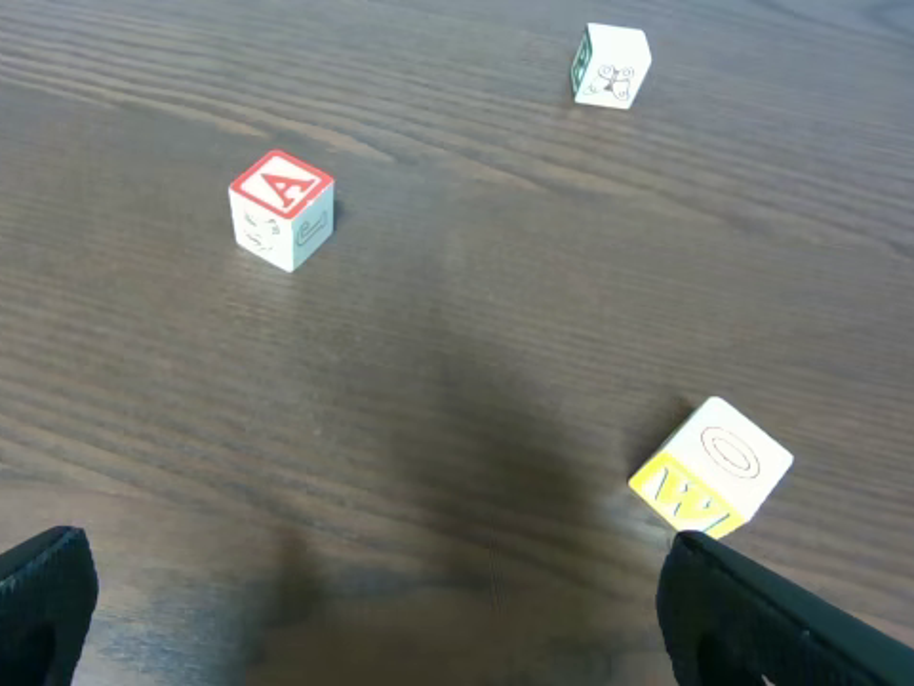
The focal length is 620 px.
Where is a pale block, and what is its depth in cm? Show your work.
Position in the image: (610, 65)
Edge pixels: (574, 61), (646, 71)
Size in pixels = √((646 − 574)² + (71 − 61)²) = 73 px
Actual size ≈ 3.6 cm
Depth = focal length × actual size ÷ size in pixels = 620 × 3.6 ÷ 73 = 30.6 cm
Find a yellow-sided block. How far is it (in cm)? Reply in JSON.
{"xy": [682, 498], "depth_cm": 19.2}
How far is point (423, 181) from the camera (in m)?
0.29
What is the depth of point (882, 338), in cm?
25.7
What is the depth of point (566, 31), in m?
0.37
